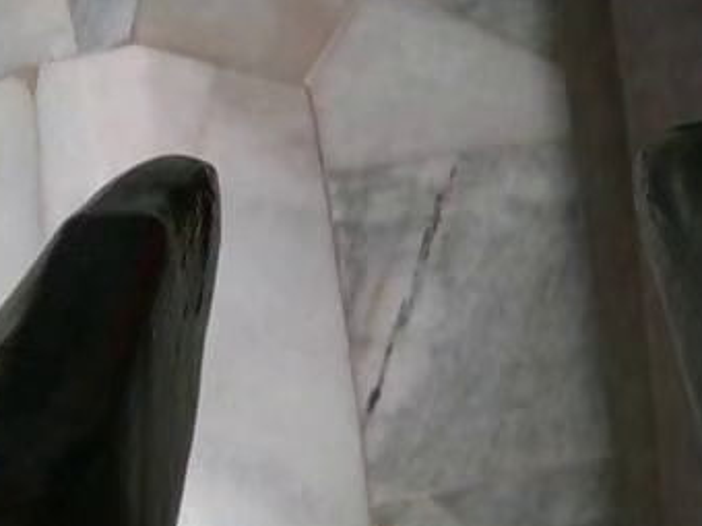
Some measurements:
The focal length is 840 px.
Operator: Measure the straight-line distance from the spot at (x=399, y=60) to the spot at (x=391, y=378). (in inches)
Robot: approximately 11.0 inches
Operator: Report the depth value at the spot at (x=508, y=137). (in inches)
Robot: approximately 29.9 inches
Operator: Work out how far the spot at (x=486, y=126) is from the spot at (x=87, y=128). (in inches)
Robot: approximately 13.8 inches
